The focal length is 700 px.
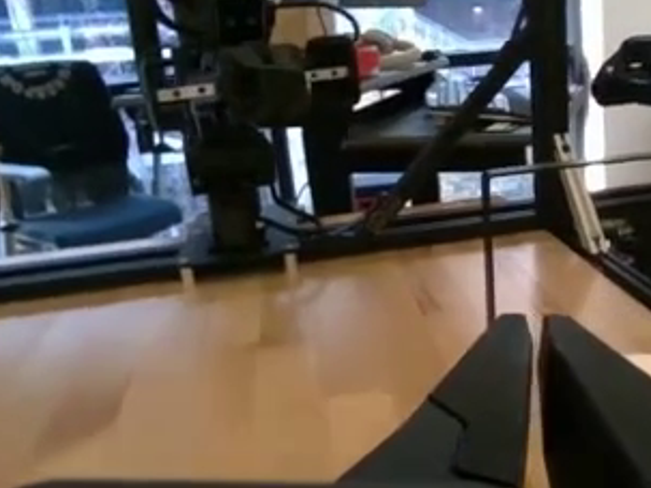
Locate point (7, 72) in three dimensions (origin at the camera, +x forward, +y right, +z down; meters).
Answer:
(2.973, -1.200, -0.669)

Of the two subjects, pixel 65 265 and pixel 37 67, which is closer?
pixel 65 265

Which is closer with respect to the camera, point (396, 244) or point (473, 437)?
point (473, 437)

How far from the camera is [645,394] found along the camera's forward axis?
70 millimetres

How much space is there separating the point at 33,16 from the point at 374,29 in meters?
2.545

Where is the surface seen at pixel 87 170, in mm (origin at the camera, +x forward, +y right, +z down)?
(3135, -959, -306)

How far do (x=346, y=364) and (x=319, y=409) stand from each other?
0.211 feet

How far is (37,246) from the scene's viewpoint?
2.876 metres

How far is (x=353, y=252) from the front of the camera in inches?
31.87

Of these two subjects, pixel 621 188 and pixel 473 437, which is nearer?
pixel 473 437

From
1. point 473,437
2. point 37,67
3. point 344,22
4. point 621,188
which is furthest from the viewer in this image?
point 37,67

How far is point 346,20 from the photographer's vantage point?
49.21 inches

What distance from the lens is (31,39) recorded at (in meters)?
3.529

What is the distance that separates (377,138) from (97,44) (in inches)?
107.68

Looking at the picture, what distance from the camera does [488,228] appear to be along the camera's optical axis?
31.69 inches

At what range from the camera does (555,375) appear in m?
0.084

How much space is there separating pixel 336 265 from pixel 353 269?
2.4 centimetres

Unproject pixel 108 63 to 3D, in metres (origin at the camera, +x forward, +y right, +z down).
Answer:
(3.552, -1.000, -0.859)

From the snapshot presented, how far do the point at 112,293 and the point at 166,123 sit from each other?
254 mm

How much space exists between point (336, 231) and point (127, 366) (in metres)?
0.288

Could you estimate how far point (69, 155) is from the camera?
3.081 metres

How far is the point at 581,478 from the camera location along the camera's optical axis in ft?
0.243

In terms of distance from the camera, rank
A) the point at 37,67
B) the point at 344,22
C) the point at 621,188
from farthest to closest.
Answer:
1. the point at 37,67
2. the point at 344,22
3. the point at 621,188
